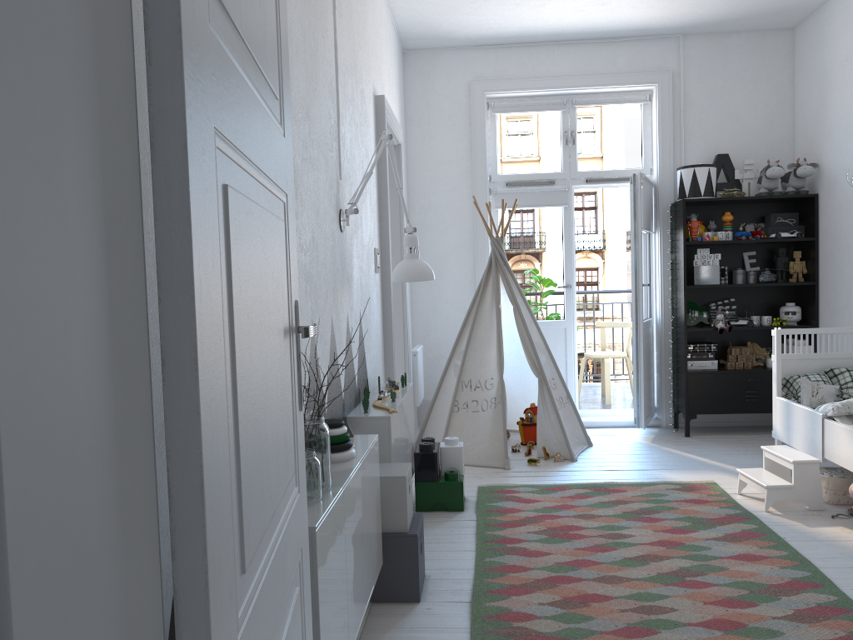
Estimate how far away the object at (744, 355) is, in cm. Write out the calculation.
Endpoints: (725, 360), (768, 354)
Actual size: about 31.7 cm
Apparent size = sqrt((768 - 725)^2 + (360 - 354)^2) = 43 px
Focal length: about 740 px
Depth = focal length * actual size / apparent size = 740 * 31.7 / 43 = 545.5 cm
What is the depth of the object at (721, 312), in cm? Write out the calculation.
Endpoints: (709, 311), (736, 311)
Actual size: about 20.0 cm
Apparent size = 736 - 709 = 27 px
Depth = focal length * actual size / apparent size = 740 * 20.0 / 27 = 548.1 cm
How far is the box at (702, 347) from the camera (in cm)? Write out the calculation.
Endpoints: (687, 347), (717, 347)
Actual size: about 21.7 cm
Apparent size = 717 - 687 = 30 px
Depth = focal length * actual size / apparent size = 740 * 21.7 / 30 = 535.3 cm
